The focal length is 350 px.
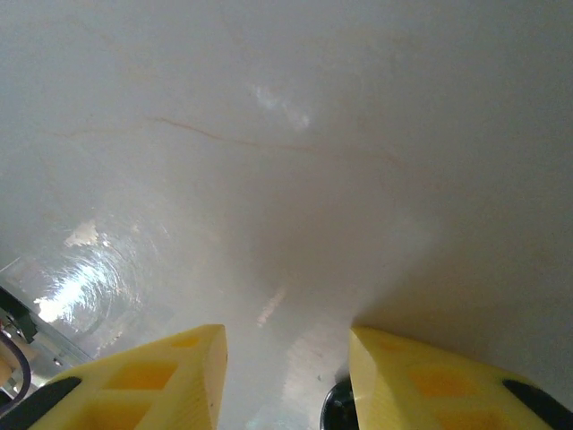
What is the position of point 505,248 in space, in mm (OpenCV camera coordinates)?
(36, 5, 56)

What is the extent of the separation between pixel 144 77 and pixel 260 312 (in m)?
0.069

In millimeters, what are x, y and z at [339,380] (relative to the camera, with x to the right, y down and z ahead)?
(17, 50, 106)

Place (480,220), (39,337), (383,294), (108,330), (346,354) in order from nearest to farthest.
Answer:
1. (480,220)
2. (383,294)
3. (346,354)
4. (108,330)
5. (39,337)

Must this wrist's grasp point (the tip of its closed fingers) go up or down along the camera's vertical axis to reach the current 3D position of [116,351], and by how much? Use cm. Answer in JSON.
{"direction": "down", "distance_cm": 5.2}

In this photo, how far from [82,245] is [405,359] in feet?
0.417

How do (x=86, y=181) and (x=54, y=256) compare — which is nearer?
(x=86, y=181)

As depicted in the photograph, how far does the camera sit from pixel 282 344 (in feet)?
0.360

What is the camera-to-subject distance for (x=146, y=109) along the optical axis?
3.01 inches

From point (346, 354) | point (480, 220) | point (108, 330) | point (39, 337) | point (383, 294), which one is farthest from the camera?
point (39, 337)

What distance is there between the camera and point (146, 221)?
105 mm

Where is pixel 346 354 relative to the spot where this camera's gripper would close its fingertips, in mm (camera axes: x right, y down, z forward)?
(16, 4, 2)

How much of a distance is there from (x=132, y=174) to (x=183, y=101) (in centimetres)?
3.3

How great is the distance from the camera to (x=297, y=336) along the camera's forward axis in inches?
4.03

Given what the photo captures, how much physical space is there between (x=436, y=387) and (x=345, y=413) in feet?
0.127

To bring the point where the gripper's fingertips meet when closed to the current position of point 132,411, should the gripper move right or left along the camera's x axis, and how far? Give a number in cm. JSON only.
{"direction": "left", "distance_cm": 2.7}

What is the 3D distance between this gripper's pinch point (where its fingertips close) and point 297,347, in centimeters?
1.4

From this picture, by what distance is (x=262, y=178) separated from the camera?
0.072 m

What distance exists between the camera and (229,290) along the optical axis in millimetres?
106

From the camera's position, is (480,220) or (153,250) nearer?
(480,220)

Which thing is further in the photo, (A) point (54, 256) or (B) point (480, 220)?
(A) point (54, 256)

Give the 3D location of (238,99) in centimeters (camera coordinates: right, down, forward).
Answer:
(-0.8, -2.1, 6.4)

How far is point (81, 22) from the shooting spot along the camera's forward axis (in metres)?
0.071

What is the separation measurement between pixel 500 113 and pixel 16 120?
0.127 metres

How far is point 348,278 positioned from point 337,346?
2.8 centimetres

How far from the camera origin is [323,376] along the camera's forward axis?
4.32 inches

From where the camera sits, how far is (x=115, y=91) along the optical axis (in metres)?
0.078
